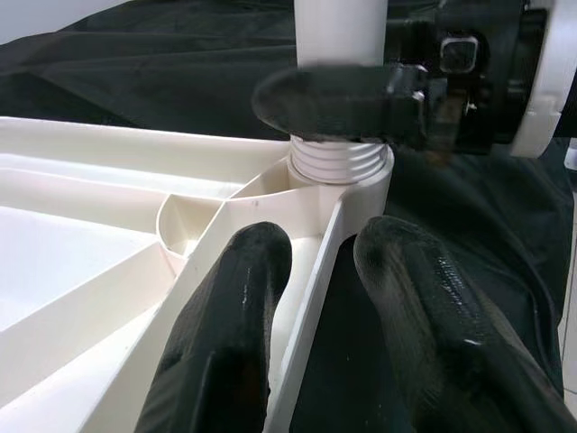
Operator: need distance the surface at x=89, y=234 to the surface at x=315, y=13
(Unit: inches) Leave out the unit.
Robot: 7.0
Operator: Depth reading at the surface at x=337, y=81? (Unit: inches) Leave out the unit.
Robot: 5.2
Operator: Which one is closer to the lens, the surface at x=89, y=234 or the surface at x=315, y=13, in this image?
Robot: surface at x=315, y=13
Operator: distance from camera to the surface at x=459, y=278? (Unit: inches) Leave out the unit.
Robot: 2.6
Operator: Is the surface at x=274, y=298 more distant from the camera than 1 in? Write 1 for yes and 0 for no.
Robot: 1
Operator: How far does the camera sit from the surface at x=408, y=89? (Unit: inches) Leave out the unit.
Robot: 5.1
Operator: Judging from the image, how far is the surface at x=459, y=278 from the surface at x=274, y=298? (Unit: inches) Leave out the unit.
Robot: 1.5
